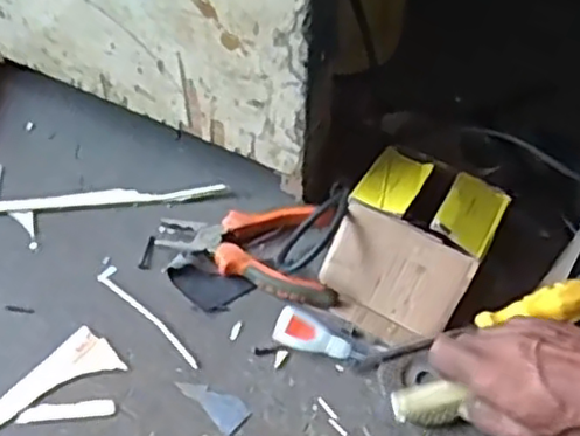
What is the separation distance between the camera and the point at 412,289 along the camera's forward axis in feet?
2.070

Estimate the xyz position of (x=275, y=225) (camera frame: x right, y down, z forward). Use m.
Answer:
(-0.012, 0.006, 0.669)

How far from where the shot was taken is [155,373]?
1.955ft

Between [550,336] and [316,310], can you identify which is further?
[316,310]

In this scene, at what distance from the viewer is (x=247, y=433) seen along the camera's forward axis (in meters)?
0.573

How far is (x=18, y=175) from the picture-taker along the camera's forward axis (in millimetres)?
700

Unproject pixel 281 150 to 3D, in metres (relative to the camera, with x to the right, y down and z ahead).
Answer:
(-0.007, -0.055, 0.632)

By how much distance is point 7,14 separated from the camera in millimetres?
669

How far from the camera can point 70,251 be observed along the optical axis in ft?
2.149

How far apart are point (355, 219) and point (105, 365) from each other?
0.767 ft

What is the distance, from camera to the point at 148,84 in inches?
25.47

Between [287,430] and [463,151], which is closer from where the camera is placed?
[287,430]

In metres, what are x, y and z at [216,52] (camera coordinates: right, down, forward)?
(-0.055, -0.124, 0.577)

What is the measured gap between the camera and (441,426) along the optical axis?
58.1 cm

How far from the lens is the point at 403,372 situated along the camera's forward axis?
609 mm

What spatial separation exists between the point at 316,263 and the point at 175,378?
157 millimetres

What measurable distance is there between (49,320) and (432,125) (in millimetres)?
389

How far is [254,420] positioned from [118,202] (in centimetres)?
23.8

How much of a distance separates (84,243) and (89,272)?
0.031 m

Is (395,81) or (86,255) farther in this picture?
(395,81)

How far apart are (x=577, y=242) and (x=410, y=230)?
6.75 inches

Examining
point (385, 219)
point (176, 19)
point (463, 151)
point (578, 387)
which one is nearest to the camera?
point (578, 387)

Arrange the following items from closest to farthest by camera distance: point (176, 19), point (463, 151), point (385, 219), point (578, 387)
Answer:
point (578, 387), point (176, 19), point (385, 219), point (463, 151)
